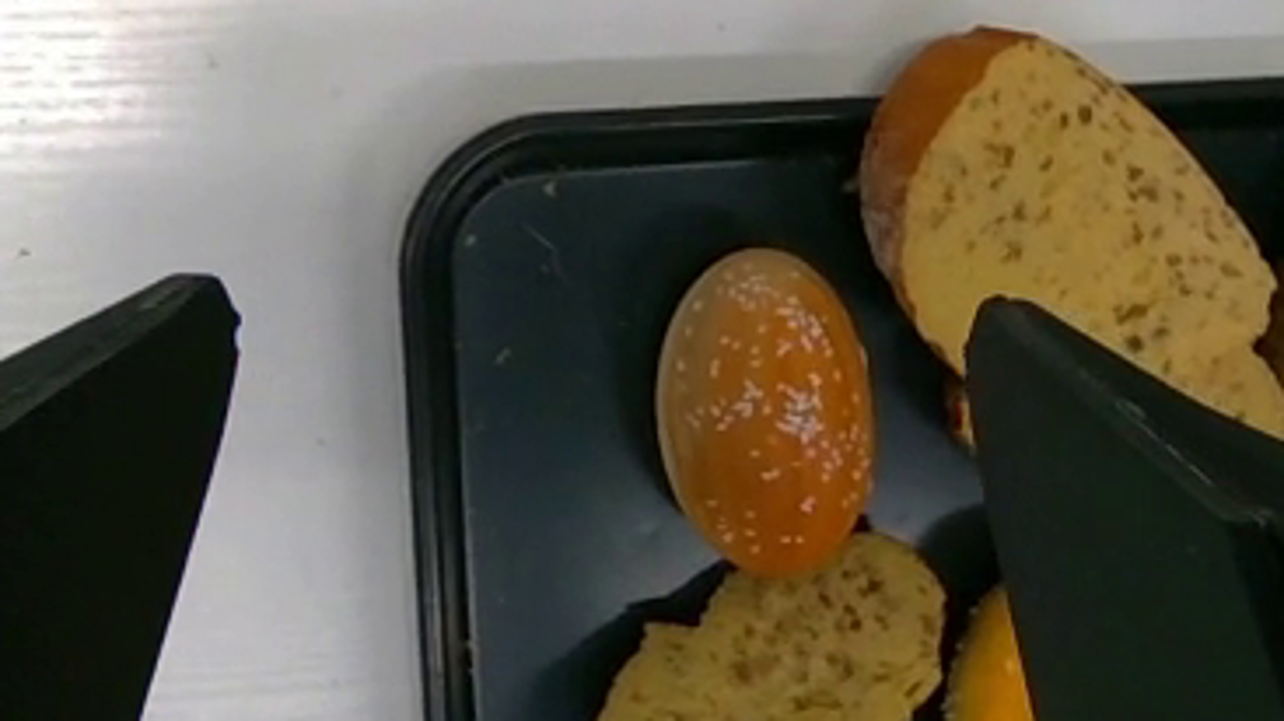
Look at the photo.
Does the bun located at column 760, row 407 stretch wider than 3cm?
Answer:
Yes.
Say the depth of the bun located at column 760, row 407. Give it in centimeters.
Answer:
Roughly 33.3cm.
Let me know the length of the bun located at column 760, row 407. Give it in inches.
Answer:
Roughly 3.2in.
